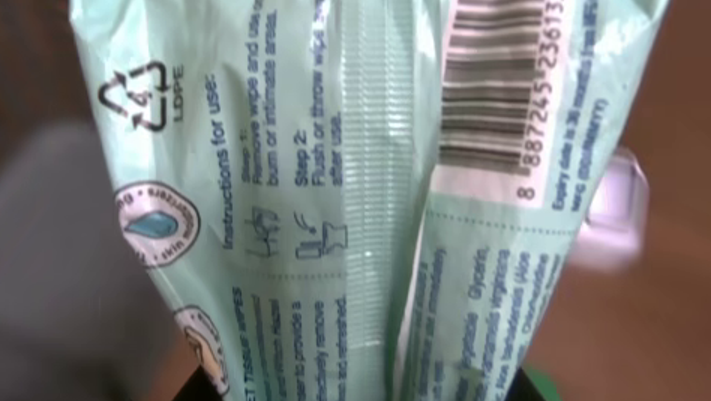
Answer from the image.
At what distance from the camera does point (635, 299) appear?
[a] 13 centimetres [b] 29 centimetres [c] 63 centimetres
-> [c]
At what distance from the camera does point (560, 335) appear?
[a] 58 centimetres [b] 95 centimetres
-> [a]
At what distance from the camera does point (599, 287) appear?
[a] 124 centimetres [b] 31 centimetres [c] 62 centimetres
-> [c]
At what distance from the camera does point (56, 72) appear?
[a] 44 centimetres [b] 86 centimetres
-> [a]
At what distance from the camera does point (68, 50) appear?
[a] 24 centimetres [b] 43 centimetres
-> [b]
At what distance from the camera does point (600, 256) appear?
[a] 59 centimetres [b] 87 centimetres
-> [a]
